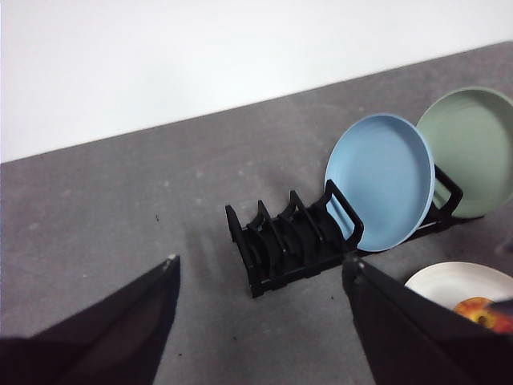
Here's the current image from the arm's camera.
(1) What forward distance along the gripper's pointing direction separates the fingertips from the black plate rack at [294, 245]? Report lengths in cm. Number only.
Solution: 38.1
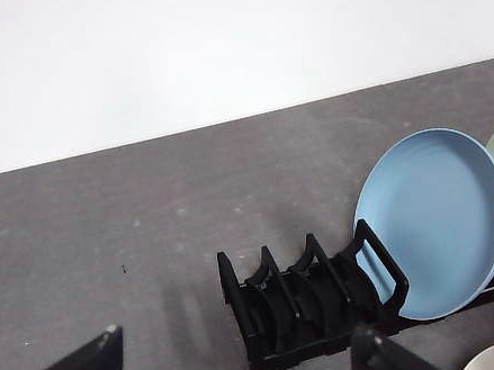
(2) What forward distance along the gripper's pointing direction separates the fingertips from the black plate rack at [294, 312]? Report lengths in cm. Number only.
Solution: 33.0
